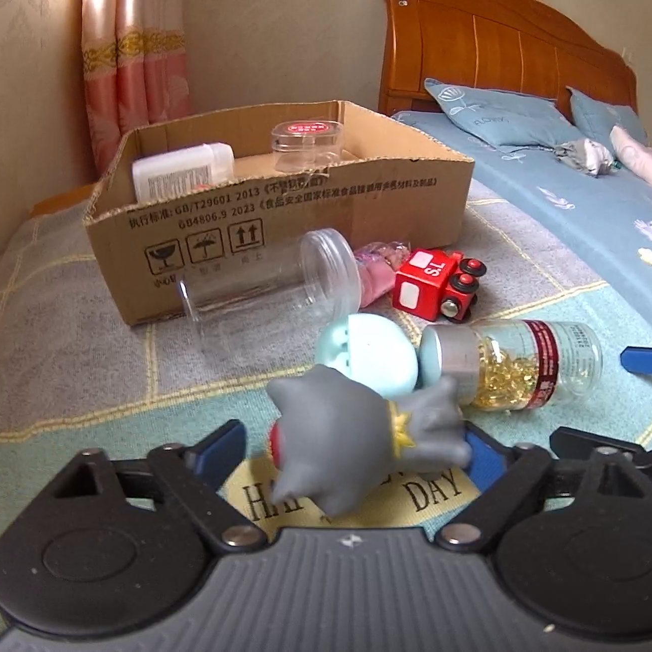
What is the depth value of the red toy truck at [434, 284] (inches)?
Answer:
8.4 inches from the camera.
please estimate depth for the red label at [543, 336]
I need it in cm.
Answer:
It's 16.4 centimeters away.
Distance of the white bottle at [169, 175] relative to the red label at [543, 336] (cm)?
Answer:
I'd say 27.8 centimeters.
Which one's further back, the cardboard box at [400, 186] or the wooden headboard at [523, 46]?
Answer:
The farther one is the wooden headboard.
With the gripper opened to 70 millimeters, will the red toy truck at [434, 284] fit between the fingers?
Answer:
Yes.
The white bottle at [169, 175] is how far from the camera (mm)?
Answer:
248 millimeters from the camera.
